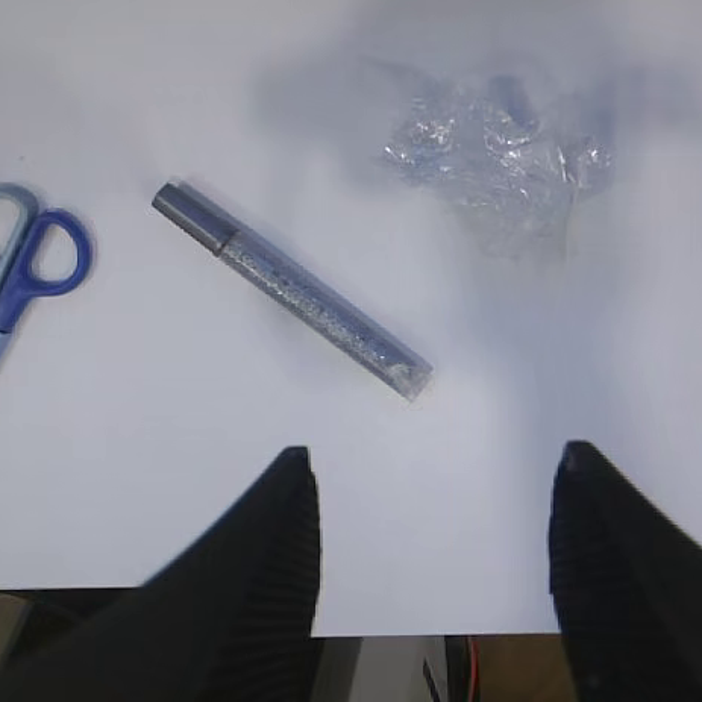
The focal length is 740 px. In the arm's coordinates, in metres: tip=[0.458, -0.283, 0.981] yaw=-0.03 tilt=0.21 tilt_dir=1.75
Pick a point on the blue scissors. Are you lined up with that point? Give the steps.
Blue scissors: at (5, 281)
Where the gripper would land: (442, 271)
Gap right in the image ~ -0.177 m
Gap up in the image ~ -0.004 m
Image right, in the arm's axes = (cos(yaw), sin(yaw)) = (cos(-0.03), sin(-0.03)) = (1.000, -0.030)
Image up, in the arm's axes = (-sin(yaw), cos(yaw)) = (0.030, 1.000)
Move = gap right * image right + gap up * image up = -0.177 * (1.000, -0.030) + (-0.004) * (0.030, 1.000) = (-0.177, 0.001) m
Target = tip + move = (0.458, -0.283) + (-0.177, 0.001) = (0.281, -0.282) m
Length of the move = sqrt((-0.177)**2 + 0.001**2) = 0.177 m
Lined up (within 0.02 m)? 0.177 >= 0.02, so no
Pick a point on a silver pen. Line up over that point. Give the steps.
Silver pen: at (247, 253)
Where the gripper would land: (442, 271)
Gap right in the image ~ -0.077 m
Gap up in the image ~ 0.009 m
Image right, in the arm's axes = (cos(yaw), sin(yaw)) = (cos(-0.03), sin(-0.03)) = (1.000, -0.030)
Image up, in the arm's axes = (-sin(yaw), cos(yaw)) = (0.030, 1.000)
Move = gap right * image right + gap up * image up = -0.077 * (1.000, -0.030) + 0.009 * (0.030, 1.000) = (-0.077, 0.011) m
Target = tip + move = (0.458, -0.283) + (-0.077, 0.011) = (0.381, -0.272) m
Length of the move = sqrt((-0.077)**2 + 0.011**2) = 0.078 m
Already lined up (within 0.02 m)? 0.078 >= 0.02, so no
